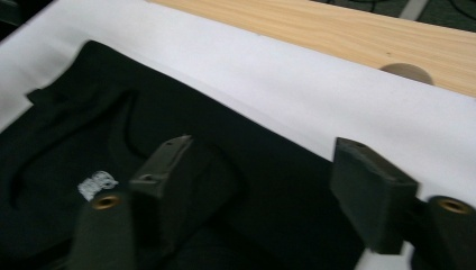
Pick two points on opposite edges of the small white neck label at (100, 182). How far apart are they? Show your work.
True size ≈ 2.9 cm
Opposite edges: (83, 195), (110, 175)
Size in pixels = √((110 - 83)² + (195 - 175)²) = 34 px
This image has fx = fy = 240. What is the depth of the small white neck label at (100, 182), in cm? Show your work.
Distance = focal length × true size / size in pixels = 240 × 2.9 / 34 = 20.5 cm
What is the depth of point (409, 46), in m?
0.245
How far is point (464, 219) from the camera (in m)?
0.061
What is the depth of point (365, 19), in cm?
27.6
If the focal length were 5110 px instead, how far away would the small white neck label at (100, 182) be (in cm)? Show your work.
Distance = focal length × true size / size in pixels = 5110 × 2.9 / 34 = 435.9 cm
